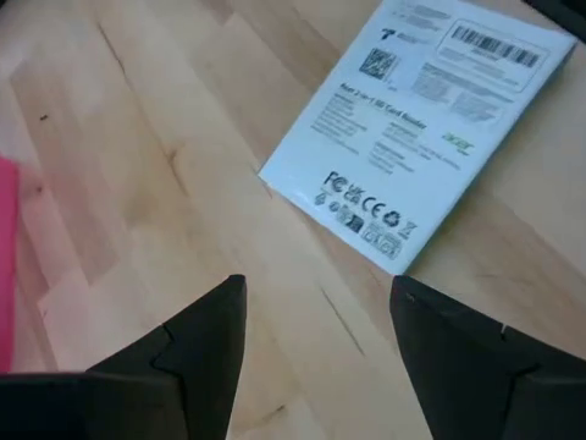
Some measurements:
* **more distant of point [141, 249] / point [458, 193]:** Point [141, 249].
* **which nearer point [34, 208] or point [504, 33]:** Point [504, 33].
* **point [514, 147] depth (from camera):** 16.5 cm.
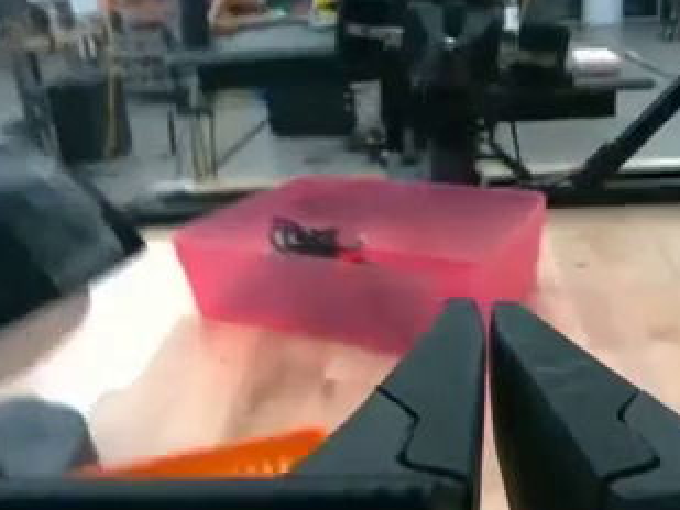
* **more distant of point [126, 240] / point [295, 508]:** Point [126, 240].
* **which nearer point [126, 251] or point [5, 440]:** Point [126, 251].
* **point [249, 295] depth (from camera):** 46.7 cm.
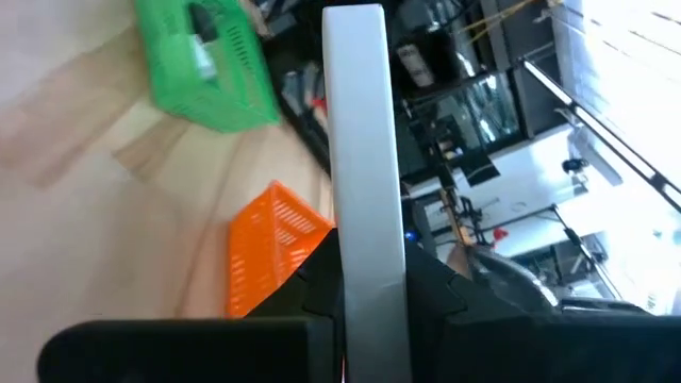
* **more distant of point [352, 178] / point [562, 142]:** Point [562, 142].
* **which nearer point [439, 171] or point [317, 25]:** Point [317, 25].
* **point [537, 43] depth (from camera):** 389.2 cm.
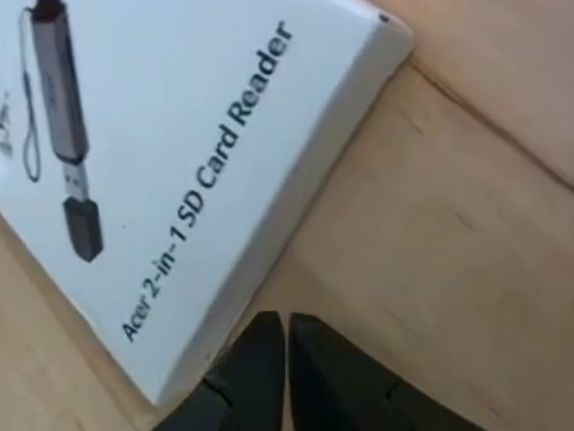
* **which nearer point [242, 313] or point [468, 34]:** Point [468, 34].
* **point [488, 9] depth (from camera):** 8.5 cm.
